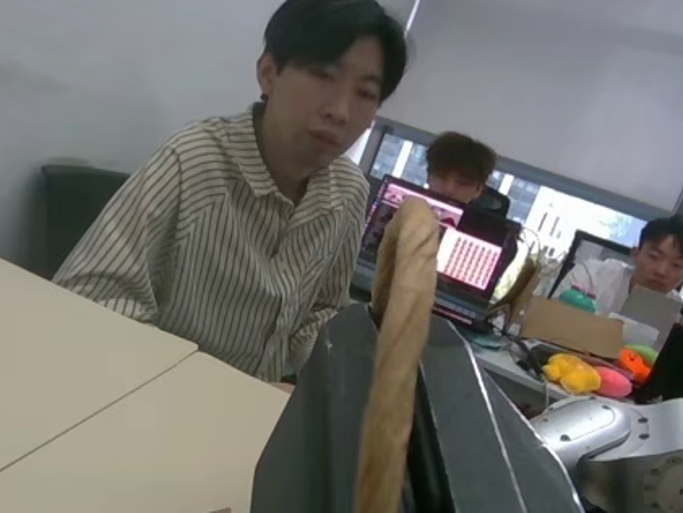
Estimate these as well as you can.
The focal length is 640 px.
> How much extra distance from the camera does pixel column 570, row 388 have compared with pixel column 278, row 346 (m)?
Relative to the camera, pixel column 570, row 388 is deeper than pixel column 278, row 346 by 0.236 m.
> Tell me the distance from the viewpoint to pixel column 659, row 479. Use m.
From where the picture was taken, pixel column 659, row 479 is about 0.327 m away.
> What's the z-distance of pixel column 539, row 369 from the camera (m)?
In camera coordinates, pixel column 539, row 369 has a depth of 1.229 m.
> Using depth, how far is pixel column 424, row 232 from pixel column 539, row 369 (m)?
In the real scene, pixel column 424, row 232 and pixel column 539, row 369 are separated by 1.232 m, point to point.
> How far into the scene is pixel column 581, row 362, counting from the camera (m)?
Measured from the camera, pixel column 581, row 362 is 1.204 m away.
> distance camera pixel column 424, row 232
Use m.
The distance from the camera to pixel column 424, row 232 is 0.072 m.
